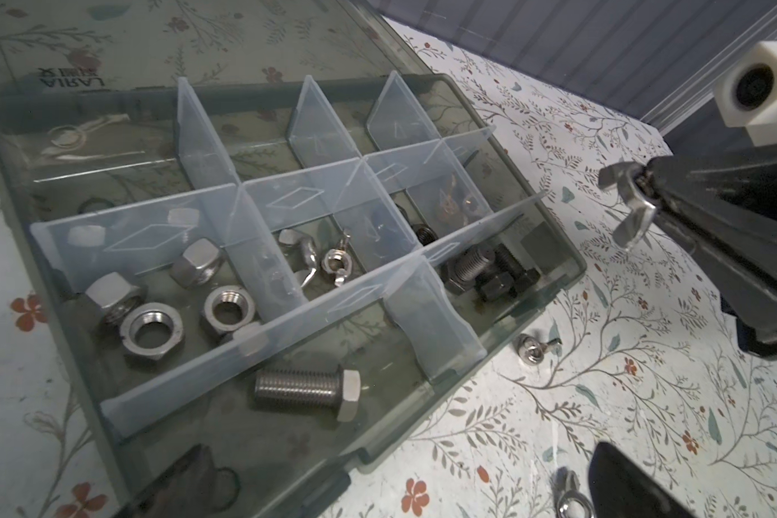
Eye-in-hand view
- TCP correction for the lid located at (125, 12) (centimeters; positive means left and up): [19.0, 10.7]
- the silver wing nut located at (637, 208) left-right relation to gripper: right
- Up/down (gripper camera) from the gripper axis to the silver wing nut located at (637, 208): up
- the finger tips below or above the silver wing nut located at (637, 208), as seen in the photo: below
